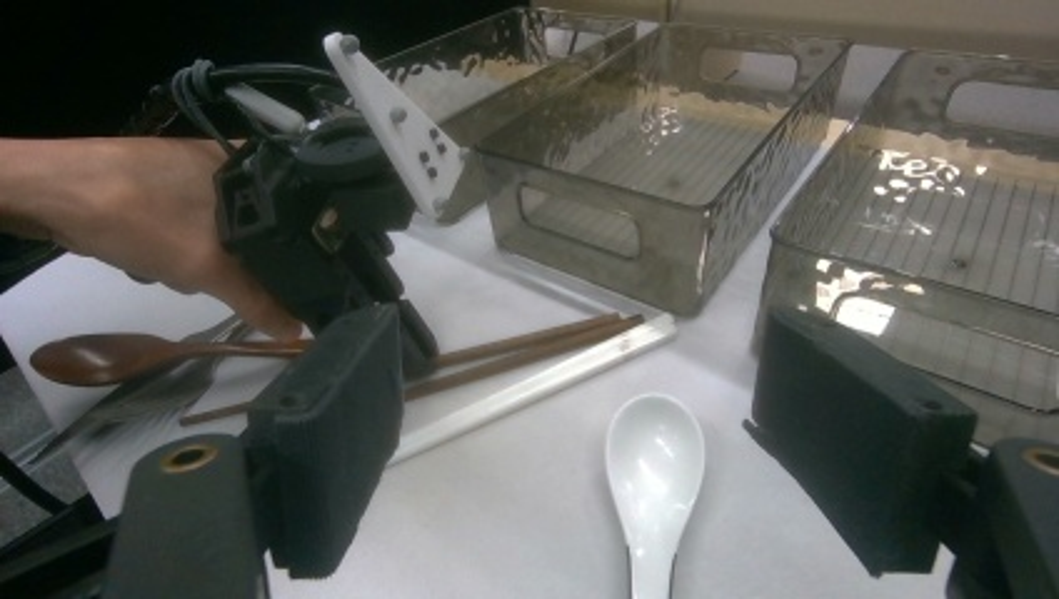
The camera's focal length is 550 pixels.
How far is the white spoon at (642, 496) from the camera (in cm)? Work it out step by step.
True span ≈ 3.4 cm
Endpoints: (613, 496), (695, 496)
Span in pixels = 695 − 613 = 82 px
Distance = focal length × true span ÷ span in pixels = 550 × 3.4 ÷ 82 = 22.8 cm
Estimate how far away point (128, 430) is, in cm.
29.9
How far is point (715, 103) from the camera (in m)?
0.48
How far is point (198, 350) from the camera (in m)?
0.31
